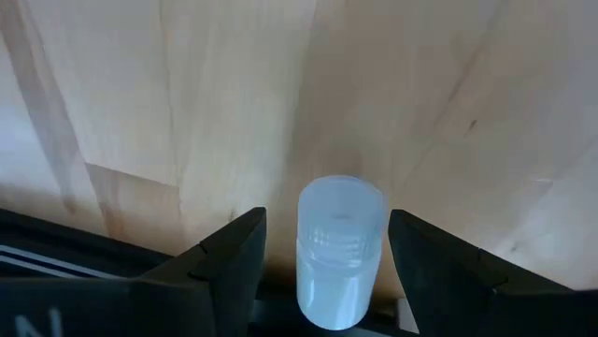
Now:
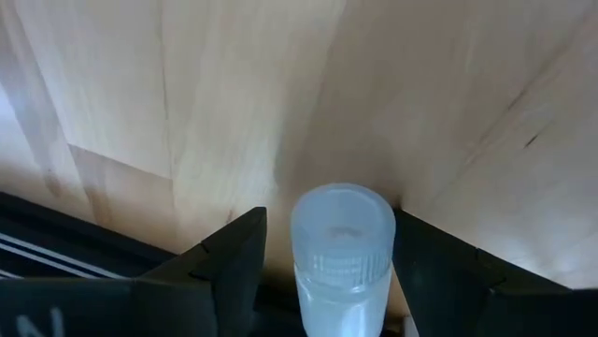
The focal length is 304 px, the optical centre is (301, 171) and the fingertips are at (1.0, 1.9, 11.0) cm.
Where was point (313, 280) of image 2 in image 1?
[316, 256]
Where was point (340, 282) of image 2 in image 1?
[340, 256]
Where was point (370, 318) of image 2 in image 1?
[362, 290]
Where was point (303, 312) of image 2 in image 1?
[301, 294]
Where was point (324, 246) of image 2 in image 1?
[327, 227]
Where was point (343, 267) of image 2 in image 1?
[344, 242]
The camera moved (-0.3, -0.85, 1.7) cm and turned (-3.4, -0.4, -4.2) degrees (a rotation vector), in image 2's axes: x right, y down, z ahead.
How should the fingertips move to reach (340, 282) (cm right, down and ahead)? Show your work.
In image 1: (340, 256)
Lens distortion: small
With the camera's turn undone = (340, 256) rotated by (3.4, 0.4, 4.2) degrees = (336, 240)
Parallax in y = 240 - 282 = -42 px
Pixels from centre = 240 - 171 = 69 px
Depth = (focal length × move down - pixels from centre × move ahead) / parallax = (304 × (-0.85) - 69 × 1.7) / (-42) = (-258.4 - 117.3) / (-42) = -375.7 / (-42) = 8.9 cm
Right of the camera = (x - centre x) × depth / focal length = (340 - 301) × 8.9 / 304 = 1.1 cm
Down from the camera = (y - centre y) × depth / focal length = (282 - 171) × 8.9 / 304 = 3.2 cm
Offset = (right, down, depth) - fingertips = (1.1, 3.2, 8.9) - (1.0, 1.9, 11.0) = (0.1, 1.3, -2.1) cm
Is that point where the fingertips would close? yes
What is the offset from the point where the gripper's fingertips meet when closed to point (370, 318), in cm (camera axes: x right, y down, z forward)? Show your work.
In image 1: (362, 290)
Lens distortion: small
With the camera's turn undone = (362, 290) rotated by (3.4, 0.4, 4.2) degrees = (355, 274)
Parallax in y = 274 - 318 = -44 px
Pixels from centre = 274 - 171 = 103 px
Depth = (focal length × move down - pixels from centre × move ahead) / parallax = (304 × (-0.85) - 103 × 1.7) / (-44) = (-258.4 - 175.1) / (-44) = -433.5 / (-44) = 9.9 cm
Right of the camera = (x - centre x) × depth / focal length = (370 - 301) × 9.9 / 304 = 2.2 cm
Down from the camera = (y - centre y) × depth / focal length = (318 - 171) × 9.9 / 304 = 4.8 cm
Offset = (right, down, depth) - fingertips = (2.2, 4.8, 9.9) - (1.0, 1.9, 11.0) = (1.2, 2.9, -1.1) cm
Is that point where the fingertips would close? no
